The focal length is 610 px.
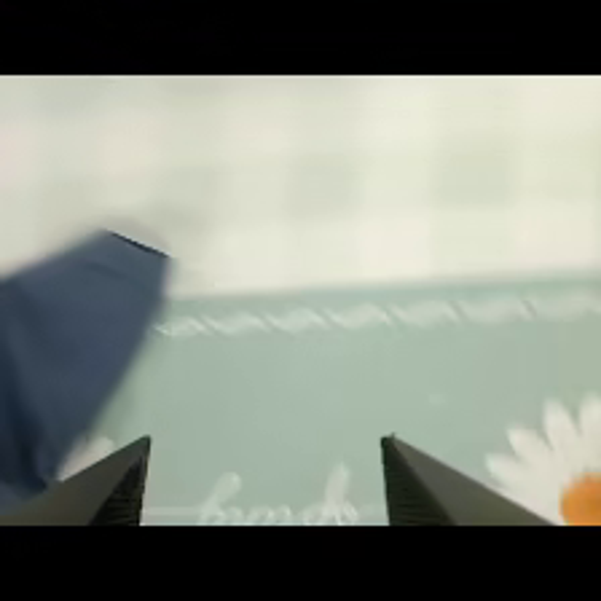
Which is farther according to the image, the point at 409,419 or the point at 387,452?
the point at 409,419

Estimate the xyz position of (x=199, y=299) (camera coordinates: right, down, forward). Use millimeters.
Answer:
(-37, -21, 368)

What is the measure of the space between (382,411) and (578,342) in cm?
10.7

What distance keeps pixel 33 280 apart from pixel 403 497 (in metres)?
0.297

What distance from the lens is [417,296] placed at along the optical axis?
337 millimetres

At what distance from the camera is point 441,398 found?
0.337 meters

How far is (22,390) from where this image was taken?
399mm

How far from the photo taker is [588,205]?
0.313 meters

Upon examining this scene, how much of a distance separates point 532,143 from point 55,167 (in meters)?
0.275

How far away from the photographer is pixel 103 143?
373 millimetres

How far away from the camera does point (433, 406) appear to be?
1.110ft

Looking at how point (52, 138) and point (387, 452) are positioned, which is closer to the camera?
point (387, 452)

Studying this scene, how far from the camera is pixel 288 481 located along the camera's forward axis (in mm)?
360

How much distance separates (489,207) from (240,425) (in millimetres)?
185

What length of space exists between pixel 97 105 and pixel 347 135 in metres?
0.152

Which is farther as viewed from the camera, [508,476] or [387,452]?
[508,476]

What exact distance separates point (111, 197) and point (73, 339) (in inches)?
3.63

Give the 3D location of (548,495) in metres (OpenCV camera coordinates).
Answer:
(0.150, 0.084, 0.322)

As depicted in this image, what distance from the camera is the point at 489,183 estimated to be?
32.4 centimetres

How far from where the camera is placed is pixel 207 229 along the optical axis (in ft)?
1.191

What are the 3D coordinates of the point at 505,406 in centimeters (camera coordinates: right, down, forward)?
(13.0, 3.9, 32.8)
